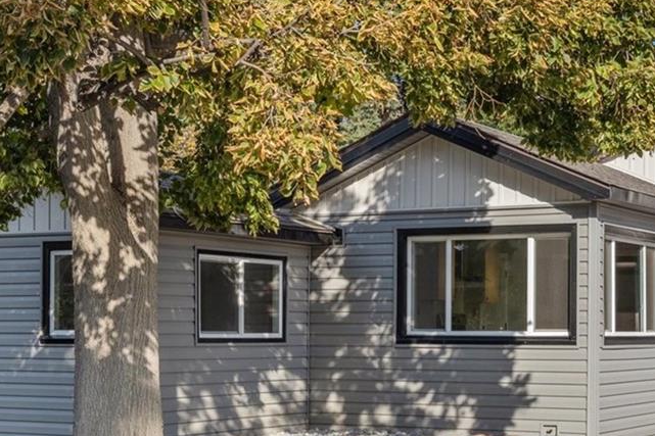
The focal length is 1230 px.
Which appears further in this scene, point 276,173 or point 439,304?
point 439,304

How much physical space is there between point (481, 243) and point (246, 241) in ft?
9.43

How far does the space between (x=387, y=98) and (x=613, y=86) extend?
3.49m

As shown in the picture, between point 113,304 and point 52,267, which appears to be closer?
point 113,304

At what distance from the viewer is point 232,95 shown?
8.80m

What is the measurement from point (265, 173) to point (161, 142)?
417 centimetres

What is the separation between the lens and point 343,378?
51.9 ft

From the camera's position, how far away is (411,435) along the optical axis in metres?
15.0

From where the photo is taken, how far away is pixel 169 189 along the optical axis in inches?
474

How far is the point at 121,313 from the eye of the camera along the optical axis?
10.7 meters

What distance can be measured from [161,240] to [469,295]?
3681mm

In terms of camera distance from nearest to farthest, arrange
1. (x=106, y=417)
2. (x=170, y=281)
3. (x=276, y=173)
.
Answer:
(x=276, y=173) < (x=106, y=417) < (x=170, y=281)

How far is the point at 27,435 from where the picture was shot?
14.7 meters

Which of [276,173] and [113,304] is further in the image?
[113,304]

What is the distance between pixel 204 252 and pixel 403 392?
2.98 meters

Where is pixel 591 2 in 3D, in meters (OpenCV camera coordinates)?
(2.22, -1.82, 10.35)

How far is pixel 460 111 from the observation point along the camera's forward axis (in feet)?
38.6

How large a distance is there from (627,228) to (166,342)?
5.50 m

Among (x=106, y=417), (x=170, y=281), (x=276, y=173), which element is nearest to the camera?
(x=276, y=173)

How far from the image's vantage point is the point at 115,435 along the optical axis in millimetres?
10633

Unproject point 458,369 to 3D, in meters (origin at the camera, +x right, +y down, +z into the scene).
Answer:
(1.58, 1.83, 14.81)

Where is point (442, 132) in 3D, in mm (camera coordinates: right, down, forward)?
(1392, -1033, 14871)

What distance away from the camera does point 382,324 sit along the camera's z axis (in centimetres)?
1554
